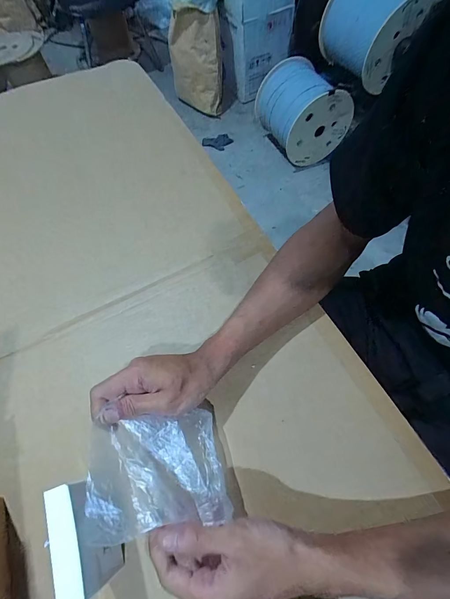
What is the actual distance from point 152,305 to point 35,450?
220 millimetres

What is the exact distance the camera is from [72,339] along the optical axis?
0.428 m

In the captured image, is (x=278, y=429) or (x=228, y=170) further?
(x=228, y=170)

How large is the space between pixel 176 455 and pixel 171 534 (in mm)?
68

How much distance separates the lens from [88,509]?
10.17 inches

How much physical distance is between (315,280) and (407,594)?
0.942 feet

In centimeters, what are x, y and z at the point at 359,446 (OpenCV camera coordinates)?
(14.8, 16.2, 34.0)

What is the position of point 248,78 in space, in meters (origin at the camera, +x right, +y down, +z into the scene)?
(0.127, -1.213, 1.702)

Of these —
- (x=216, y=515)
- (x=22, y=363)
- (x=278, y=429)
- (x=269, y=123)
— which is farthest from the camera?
(x=269, y=123)

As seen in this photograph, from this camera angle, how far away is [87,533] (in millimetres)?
251

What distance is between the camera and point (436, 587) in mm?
239

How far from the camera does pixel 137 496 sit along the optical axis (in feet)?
0.907

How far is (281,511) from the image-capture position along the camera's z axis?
31.7 cm

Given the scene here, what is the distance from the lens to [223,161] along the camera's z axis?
63.67 inches

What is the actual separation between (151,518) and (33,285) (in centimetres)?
36.1

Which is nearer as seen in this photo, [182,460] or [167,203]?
[182,460]

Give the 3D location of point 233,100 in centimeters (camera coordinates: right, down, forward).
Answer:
(4.9, -112.7, 175.5)

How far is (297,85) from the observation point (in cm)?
140.8

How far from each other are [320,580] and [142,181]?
1.853 feet

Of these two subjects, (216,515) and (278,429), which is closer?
(216,515)

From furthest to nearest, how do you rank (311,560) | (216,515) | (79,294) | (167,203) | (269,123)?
(269,123), (167,203), (79,294), (216,515), (311,560)

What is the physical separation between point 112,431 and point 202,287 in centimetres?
22.3

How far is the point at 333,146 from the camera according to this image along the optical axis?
1520mm
